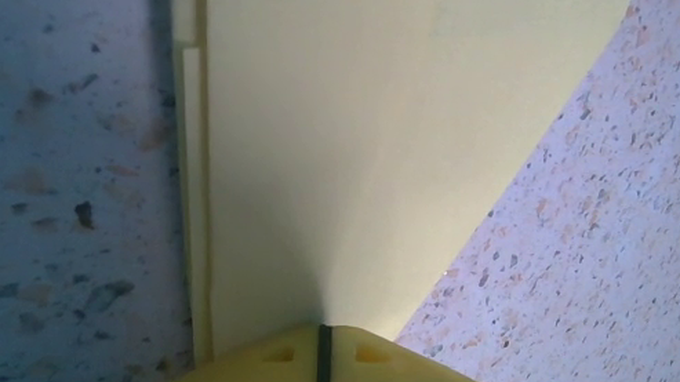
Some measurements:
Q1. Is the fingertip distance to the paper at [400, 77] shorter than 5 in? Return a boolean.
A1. true

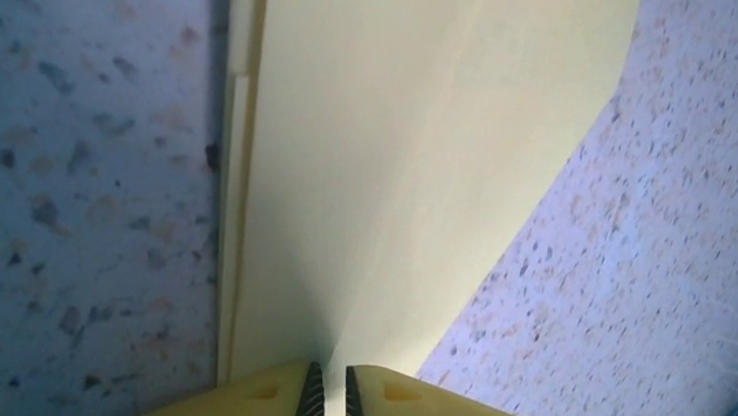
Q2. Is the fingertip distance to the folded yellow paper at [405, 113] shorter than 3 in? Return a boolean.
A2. true

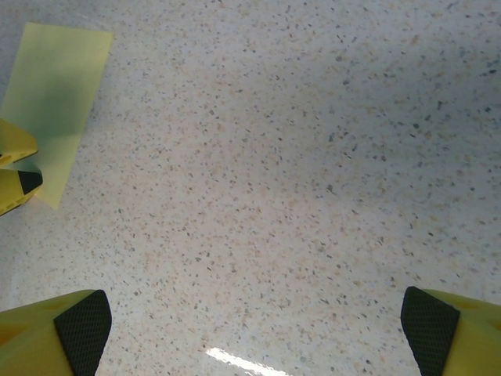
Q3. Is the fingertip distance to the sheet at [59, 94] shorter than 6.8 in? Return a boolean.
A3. false

